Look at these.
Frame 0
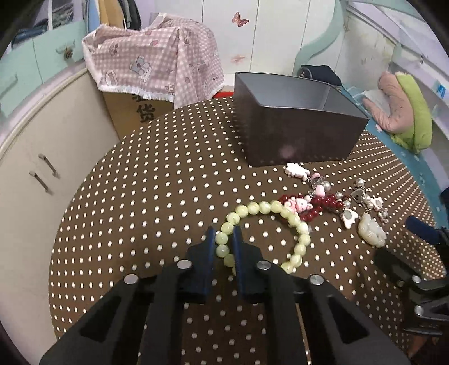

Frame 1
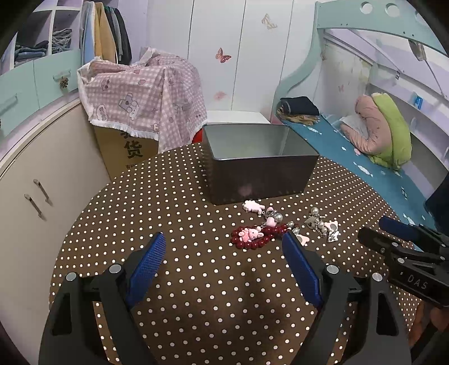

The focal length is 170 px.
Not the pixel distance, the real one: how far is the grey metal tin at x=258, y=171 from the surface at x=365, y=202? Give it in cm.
Approx. 22.7 centimeters.

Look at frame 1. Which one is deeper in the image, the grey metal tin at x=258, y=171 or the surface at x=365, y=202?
The surface at x=365, y=202.

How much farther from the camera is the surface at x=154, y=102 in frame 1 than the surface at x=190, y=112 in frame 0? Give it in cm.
37.4 centimeters.

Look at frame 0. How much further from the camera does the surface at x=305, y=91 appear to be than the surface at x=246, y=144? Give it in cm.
Approx. 3.2 centimeters.

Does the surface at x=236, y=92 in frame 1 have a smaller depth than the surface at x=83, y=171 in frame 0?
No.

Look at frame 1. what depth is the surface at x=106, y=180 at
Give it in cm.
Approx. 87.2 centimeters.

